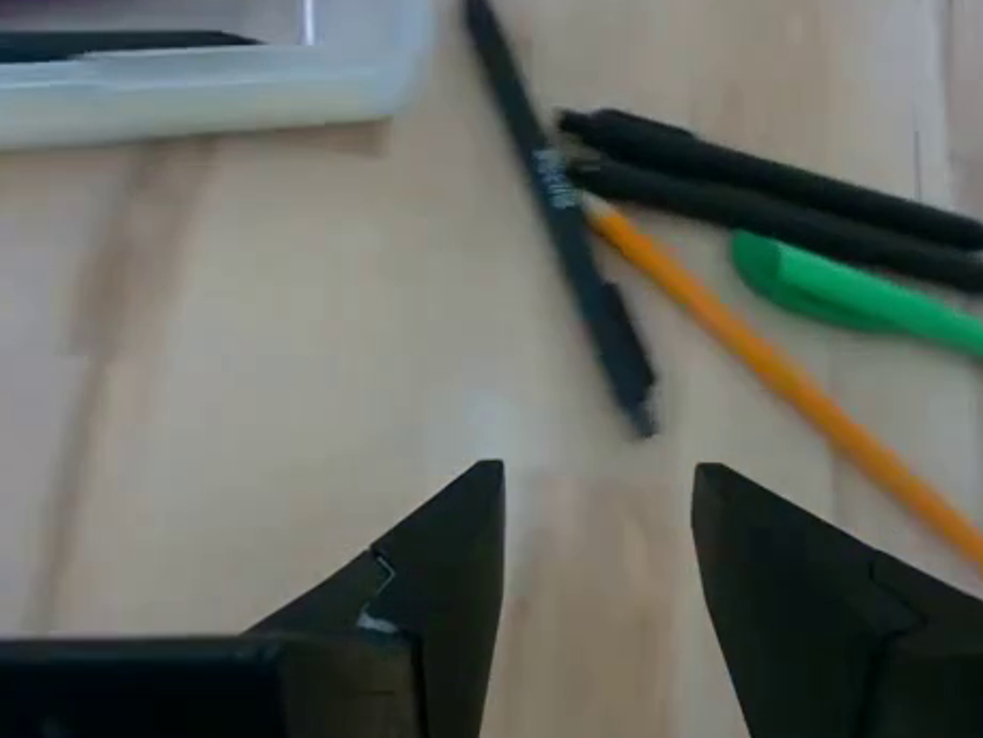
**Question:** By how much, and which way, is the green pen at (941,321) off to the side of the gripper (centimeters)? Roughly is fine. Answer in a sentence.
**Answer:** Relative to the jaws, the side-to-side position of the green pen at (941,321) is 10 cm to the right.

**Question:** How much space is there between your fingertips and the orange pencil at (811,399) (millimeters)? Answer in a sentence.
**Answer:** The orange pencil at (811,399) is located 101 mm from the end effector's fingertips.

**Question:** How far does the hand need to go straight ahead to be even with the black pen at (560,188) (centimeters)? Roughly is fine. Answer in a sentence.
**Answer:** The axial distance from the jaws to the black pen at (560,188) is 10 cm.

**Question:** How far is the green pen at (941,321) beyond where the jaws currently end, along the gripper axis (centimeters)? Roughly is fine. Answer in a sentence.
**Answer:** The axial distance from the jaws to the green pen at (941,321) is 9 cm.

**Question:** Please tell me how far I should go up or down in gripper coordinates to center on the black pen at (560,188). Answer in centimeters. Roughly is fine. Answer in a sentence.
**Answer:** The TCP, moving up or down in the gripper's own frame to center on the black pen at (560,188), needs to go 4 cm up.

